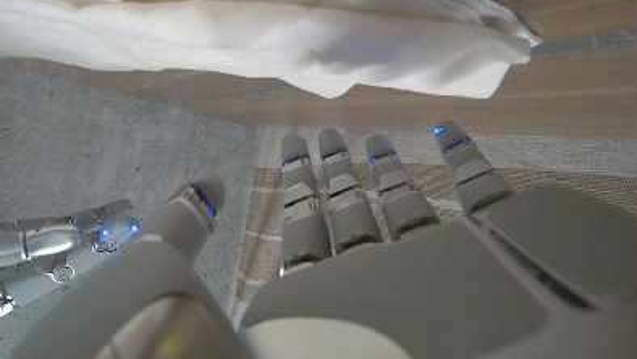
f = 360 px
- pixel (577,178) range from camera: 42.9 cm
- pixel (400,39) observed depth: 18.1 cm
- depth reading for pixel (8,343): 68.2 cm
